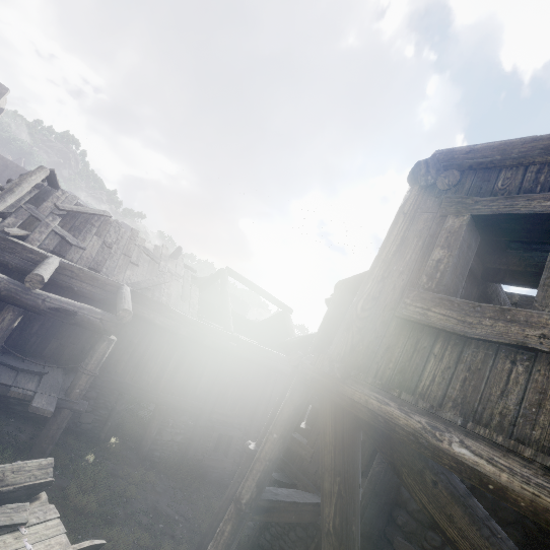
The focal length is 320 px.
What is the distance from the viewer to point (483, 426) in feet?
7.48

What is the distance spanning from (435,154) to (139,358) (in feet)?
37.3

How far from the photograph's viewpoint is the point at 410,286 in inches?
128

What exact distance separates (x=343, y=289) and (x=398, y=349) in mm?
3698

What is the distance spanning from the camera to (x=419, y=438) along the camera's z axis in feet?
7.97

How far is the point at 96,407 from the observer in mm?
11138

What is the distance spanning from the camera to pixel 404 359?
2.92m

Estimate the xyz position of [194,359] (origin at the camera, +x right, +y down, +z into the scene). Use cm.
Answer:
(-314, 332, 1288)

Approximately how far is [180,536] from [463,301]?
34.4 feet

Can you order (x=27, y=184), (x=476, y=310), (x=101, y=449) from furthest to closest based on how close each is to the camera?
1. (x=27, y=184)
2. (x=101, y=449)
3. (x=476, y=310)

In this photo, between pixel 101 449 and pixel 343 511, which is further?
pixel 101 449

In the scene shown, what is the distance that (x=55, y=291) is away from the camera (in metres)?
10.5

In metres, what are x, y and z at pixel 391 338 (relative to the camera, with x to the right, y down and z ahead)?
(1.13, 0.61, 3.11)

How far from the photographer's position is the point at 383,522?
4218 millimetres

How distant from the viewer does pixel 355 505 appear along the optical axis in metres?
3.57

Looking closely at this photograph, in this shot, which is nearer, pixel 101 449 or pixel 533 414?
pixel 533 414

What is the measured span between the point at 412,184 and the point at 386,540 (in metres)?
4.50

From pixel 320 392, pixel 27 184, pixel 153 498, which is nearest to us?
pixel 320 392

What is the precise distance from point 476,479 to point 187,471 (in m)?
12.4

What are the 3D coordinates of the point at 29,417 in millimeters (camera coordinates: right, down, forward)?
(-7457, 4347, 10224)

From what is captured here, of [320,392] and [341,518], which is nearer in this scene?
[320,392]

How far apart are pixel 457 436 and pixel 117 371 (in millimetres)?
11530

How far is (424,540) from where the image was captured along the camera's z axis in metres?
3.90
